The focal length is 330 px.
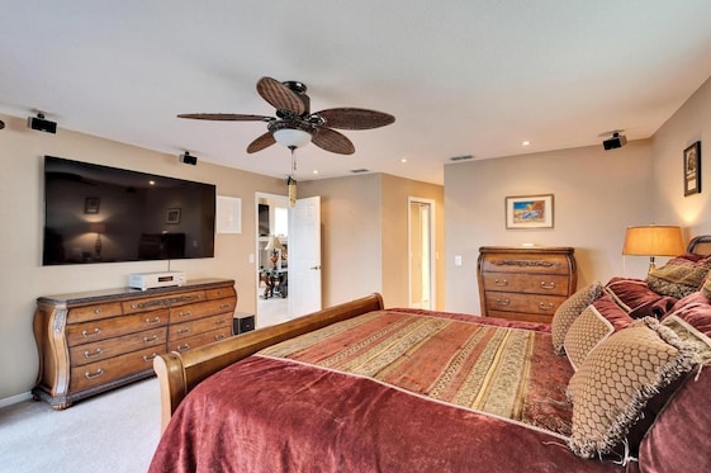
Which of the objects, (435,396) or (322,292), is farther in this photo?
(322,292)

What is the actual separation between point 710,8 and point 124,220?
15.3 ft

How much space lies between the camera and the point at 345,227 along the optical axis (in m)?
5.41

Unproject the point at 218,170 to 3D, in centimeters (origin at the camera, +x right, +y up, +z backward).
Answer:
(-187, 91, -462)

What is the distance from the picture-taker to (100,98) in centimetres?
253

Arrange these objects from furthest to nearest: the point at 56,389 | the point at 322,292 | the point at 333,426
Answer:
the point at 322,292 > the point at 56,389 > the point at 333,426

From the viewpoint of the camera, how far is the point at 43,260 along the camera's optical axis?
3092 millimetres

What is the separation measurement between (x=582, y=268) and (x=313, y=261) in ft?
12.0

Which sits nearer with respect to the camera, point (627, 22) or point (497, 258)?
point (627, 22)

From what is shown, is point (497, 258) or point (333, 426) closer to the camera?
point (333, 426)

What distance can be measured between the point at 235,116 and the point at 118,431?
240cm

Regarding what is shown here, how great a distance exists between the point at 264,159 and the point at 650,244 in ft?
13.1

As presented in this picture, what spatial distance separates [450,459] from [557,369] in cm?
87

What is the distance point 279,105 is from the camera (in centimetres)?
186

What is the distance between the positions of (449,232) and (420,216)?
2338 mm

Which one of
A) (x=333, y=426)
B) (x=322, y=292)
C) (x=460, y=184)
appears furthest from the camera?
(x=322, y=292)

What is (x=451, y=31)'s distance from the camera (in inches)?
66.4

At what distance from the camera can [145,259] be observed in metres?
3.76

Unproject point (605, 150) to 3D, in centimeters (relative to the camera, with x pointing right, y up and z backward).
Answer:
(274, 94, -357)

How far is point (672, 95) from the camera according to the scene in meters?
2.41

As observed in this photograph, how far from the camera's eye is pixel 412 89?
2320 millimetres

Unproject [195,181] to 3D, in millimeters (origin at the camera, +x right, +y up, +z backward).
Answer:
(-2028, 696, -4303)

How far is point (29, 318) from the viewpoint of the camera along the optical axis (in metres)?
3.02
